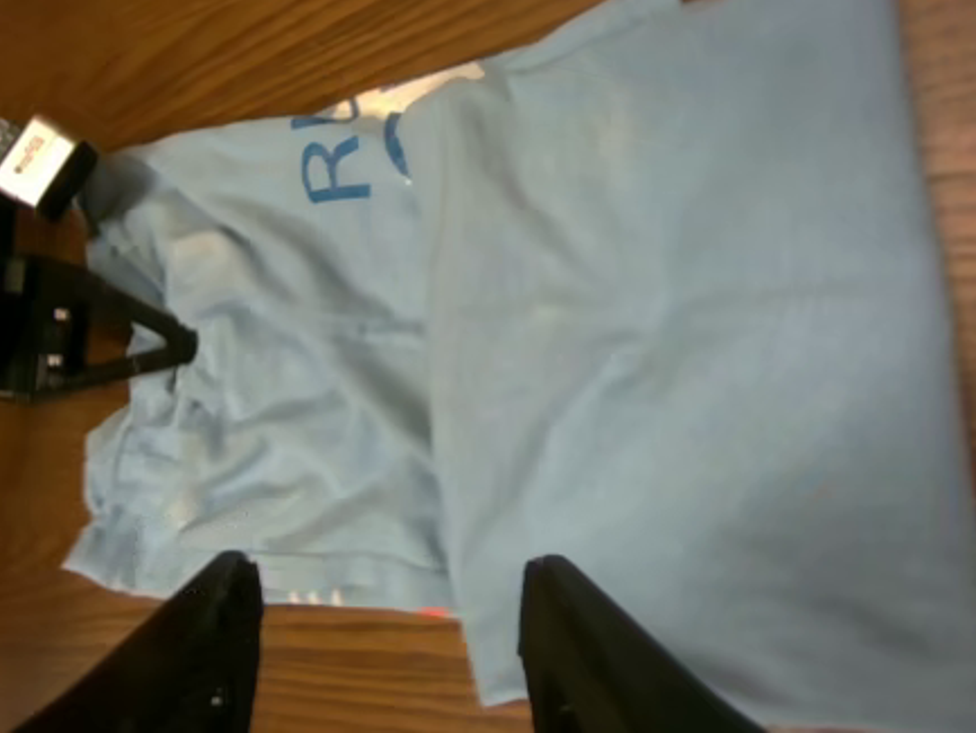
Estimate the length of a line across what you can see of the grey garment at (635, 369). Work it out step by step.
Real size ≈ 17.2 cm
Opposite edges: (431, 400), (950, 322)
Size in pixels = sqrt((950 - 431)^2 + (400 - 322)^2) = 525 px
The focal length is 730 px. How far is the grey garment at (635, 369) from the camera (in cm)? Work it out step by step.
Distance from the camera = focal length * real size / size in pixels = 730 * 17.2 / 525 = 23.9 cm
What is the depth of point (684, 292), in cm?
24.8
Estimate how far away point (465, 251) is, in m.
0.293
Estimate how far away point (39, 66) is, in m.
0.463
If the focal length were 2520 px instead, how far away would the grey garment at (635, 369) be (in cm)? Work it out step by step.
Distance from the camera = focal length * real size / size in pixels = 2520 * 17.2 / 525 = 82.6 cm
